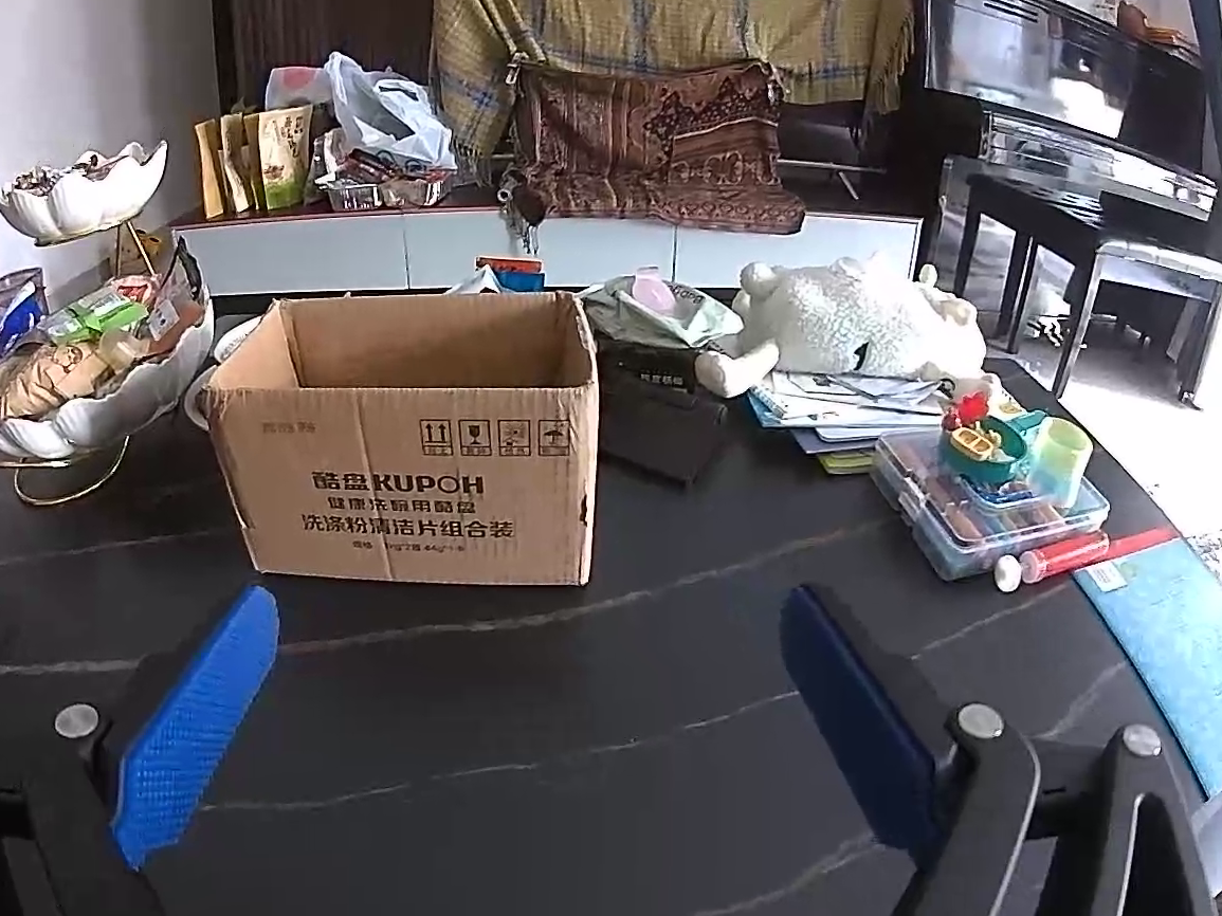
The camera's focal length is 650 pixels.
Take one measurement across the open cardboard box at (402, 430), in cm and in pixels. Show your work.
Physical span: about 20.9 cm
Edges: (402, 295), (402, 583)
Apparent span = 583 - 295 = 288 px
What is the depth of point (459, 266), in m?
1.553
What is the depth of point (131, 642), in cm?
36.6
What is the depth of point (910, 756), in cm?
6.3
